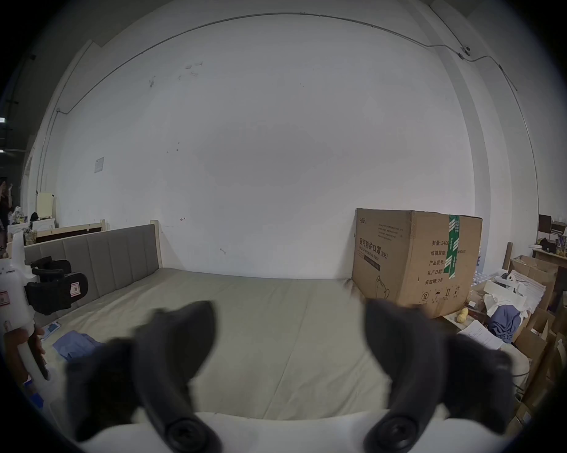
How distant is pixel column 238, row 275 from pixel column 365, row 182 (inches)? Tell me briefly. -> Around 44.0 inches.
Could you estimate how far pixel column 299, row 151 is from the camera (inches)? Tell me briefly. -> About 43.6 inches from the camera.
Could you work out the distance between pixel column 410, row 183 and pixel column 392, row 237 (inches)? Tell me briefly. -> ~29.5 inches
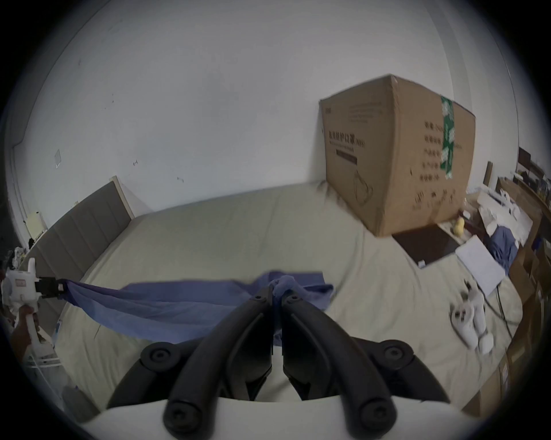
How distant is pixel column 347, row 214 from pixel column 232, row 207 (inches)? Tell me briefly. -> Around 21.5 inches.
Could you estimate how far pixel column 314, row 147 is from the camera (inches)? Tell me briefly. -> About 35.3 inches from the camera.
Could you work out the distance between pixel column 397, row 315 and pixel column 236, row 100 (inches)? Tell me briefly. -> ~43.1 inches
